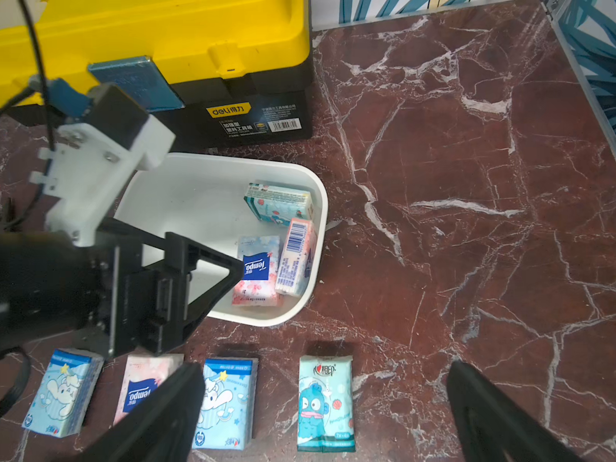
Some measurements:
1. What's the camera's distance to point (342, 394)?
9.8 in
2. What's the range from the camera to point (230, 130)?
14.0 in
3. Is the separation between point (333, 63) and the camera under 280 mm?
no
